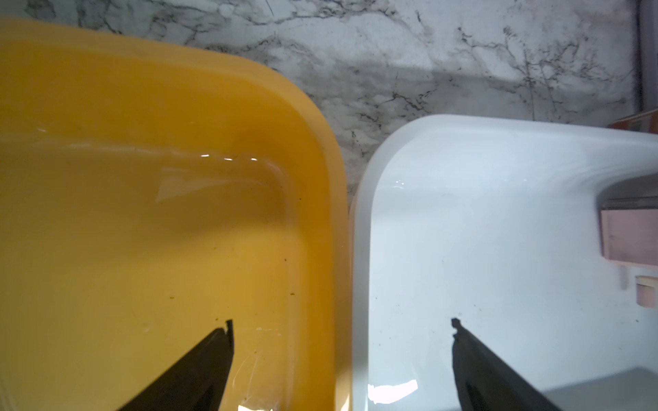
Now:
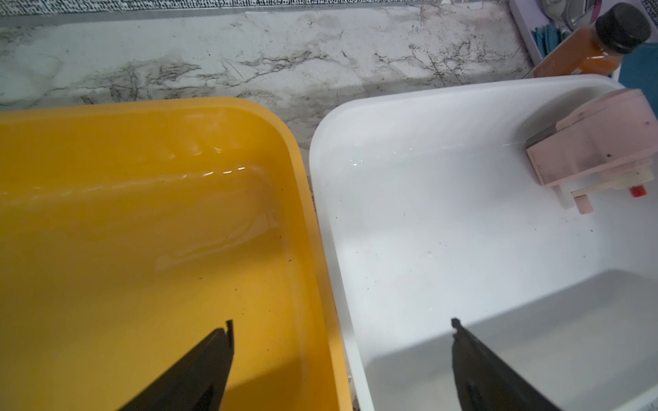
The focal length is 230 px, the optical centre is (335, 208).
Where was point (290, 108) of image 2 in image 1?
[330, 80]
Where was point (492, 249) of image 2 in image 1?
[528, 323]
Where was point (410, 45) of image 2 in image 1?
[506, 29]
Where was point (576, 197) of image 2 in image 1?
[639, 285]
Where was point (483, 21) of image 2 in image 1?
[603, 18]
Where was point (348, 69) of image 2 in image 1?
[419, 42]
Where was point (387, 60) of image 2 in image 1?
[471, 42]
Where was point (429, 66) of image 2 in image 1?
[520, 66]
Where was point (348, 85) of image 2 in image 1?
[414, 65]
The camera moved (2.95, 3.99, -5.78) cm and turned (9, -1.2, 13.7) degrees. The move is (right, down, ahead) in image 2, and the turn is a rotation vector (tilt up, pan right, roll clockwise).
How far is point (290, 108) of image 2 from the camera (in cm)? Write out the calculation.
In image 1: (330, 80)
Lens distortion: small, but non-square pixels can throw off triangulation
Depth by eye ≈ 24.2 cm
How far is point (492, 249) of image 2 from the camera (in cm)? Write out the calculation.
In image 1: (528, 323)
Lens distortion: small, but non-square pixels can throw off triangulation
Depth by eye ≈ 24.0 cm
